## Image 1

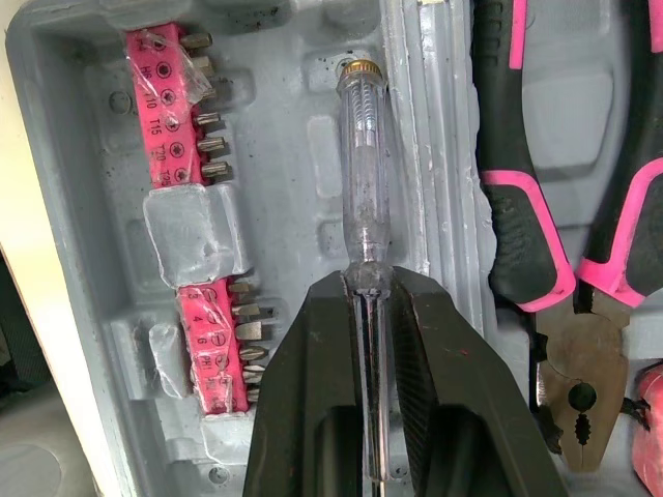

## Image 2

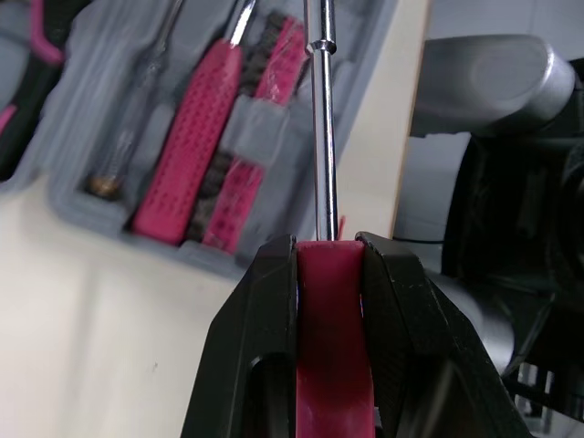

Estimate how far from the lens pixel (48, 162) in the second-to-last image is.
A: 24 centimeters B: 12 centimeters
B
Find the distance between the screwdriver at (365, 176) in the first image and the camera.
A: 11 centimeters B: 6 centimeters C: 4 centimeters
A
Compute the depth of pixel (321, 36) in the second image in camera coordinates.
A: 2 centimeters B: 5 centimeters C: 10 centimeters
C
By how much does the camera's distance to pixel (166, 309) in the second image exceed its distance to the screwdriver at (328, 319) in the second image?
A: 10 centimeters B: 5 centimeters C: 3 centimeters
A
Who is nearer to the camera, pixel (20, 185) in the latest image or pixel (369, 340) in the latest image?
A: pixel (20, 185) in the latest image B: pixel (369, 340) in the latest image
B
